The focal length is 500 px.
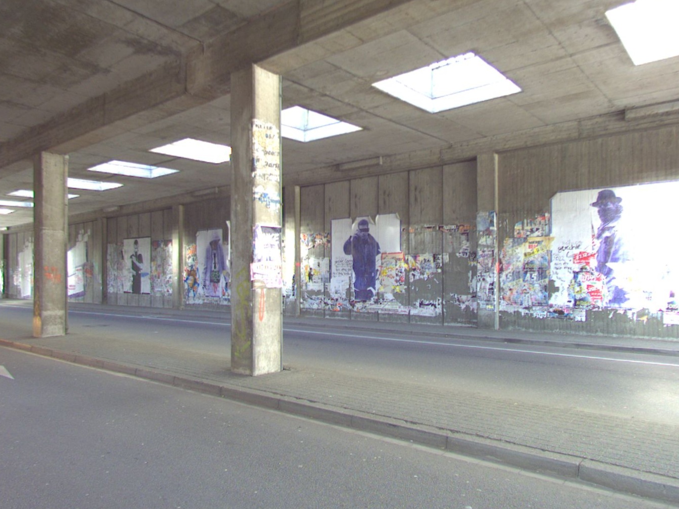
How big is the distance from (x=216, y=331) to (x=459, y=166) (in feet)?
26.5

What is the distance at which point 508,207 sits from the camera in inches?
511

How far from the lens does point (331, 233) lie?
657 inches

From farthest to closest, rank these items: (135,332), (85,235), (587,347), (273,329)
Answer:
(85,235), (135,332), (587,347), (273,329)

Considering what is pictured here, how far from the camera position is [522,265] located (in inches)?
501

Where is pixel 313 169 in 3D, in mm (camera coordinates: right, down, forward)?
(-876, -2734, 16791)

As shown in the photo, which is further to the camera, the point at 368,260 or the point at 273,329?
the point at 368,260

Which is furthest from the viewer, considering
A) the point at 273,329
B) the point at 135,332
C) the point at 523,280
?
the point at 135,332

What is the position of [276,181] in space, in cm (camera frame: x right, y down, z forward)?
(-87, -97, 689)

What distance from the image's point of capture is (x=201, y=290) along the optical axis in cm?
2107

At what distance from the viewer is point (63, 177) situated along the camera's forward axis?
11.4 meters

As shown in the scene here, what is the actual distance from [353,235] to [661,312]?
8.47 metres

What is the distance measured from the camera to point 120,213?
82.3 feet

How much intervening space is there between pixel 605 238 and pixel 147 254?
771 inches

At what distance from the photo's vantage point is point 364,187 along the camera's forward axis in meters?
15.9

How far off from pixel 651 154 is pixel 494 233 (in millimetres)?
3681

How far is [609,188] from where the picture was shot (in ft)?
38.0

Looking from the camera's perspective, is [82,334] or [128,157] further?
[128,157]

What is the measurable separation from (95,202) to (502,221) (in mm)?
18449

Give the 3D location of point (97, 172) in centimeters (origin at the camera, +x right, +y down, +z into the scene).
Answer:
(-803, -264, 1649)

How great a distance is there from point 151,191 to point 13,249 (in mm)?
21601

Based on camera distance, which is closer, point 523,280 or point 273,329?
point 273,329

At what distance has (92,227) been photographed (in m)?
27.5
